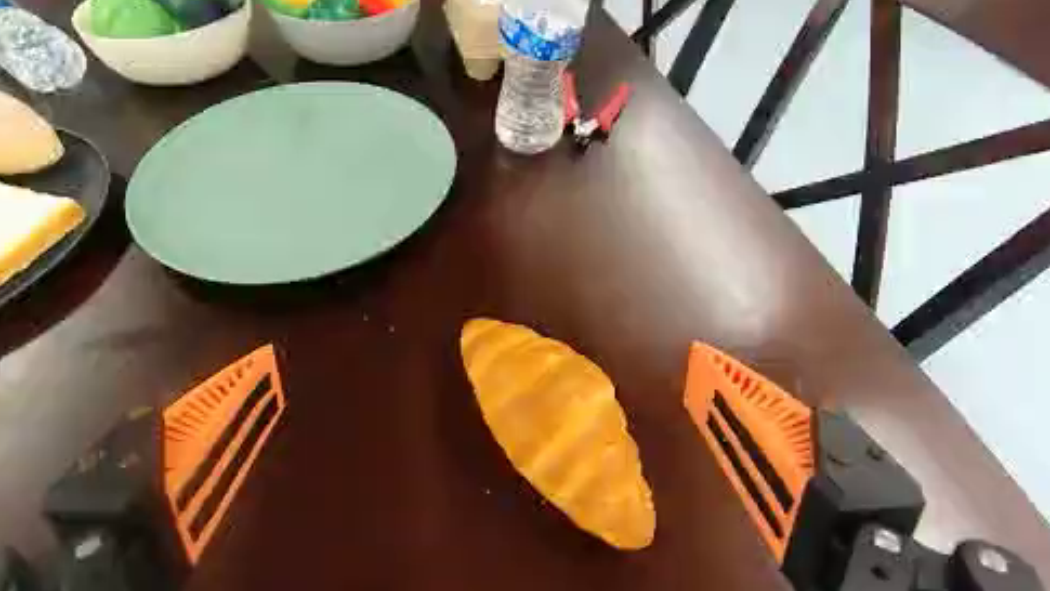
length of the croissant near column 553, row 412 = 11.5 cm
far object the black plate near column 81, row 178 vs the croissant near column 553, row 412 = the black plate
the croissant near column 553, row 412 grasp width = 6.1 cm
